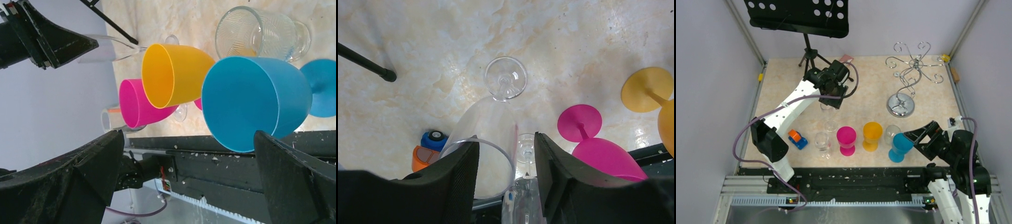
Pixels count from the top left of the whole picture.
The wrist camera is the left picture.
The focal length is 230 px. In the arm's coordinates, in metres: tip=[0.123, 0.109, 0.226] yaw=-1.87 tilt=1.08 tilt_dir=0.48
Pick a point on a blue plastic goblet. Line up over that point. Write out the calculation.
Blue plastic goblet: pixel (255, 101)
Where the gripper would land: (328, 97)
Offset right in the image ≈ -0.033 m
Offset up in the image ≈ 0.002 m
Image right, in the arm's axes = (cos(yaw), sin(yaw)) = (cos(-1.87), sin(-1.87)) = (-0.295, -0.956)
Image up, in the arm's axes = (-sin(yaw), cos(yaw)) = (0.956, -0.295)
Move = offset right × image right + offset up × image up = -0.033 × (-0.295, -0.956) + 0.002 × (0.956, -0.295) = (0.012, 0.031) m
Goal = tip + move = (0.123, 0.109) + (0.012, 0.031) = (0.135, 0.140) m
Length of the move = √(0.012² + 0.031²) = 0.033 m
Already lined up (within 0.02 m)? 0.033 ≥ 0.02, so no
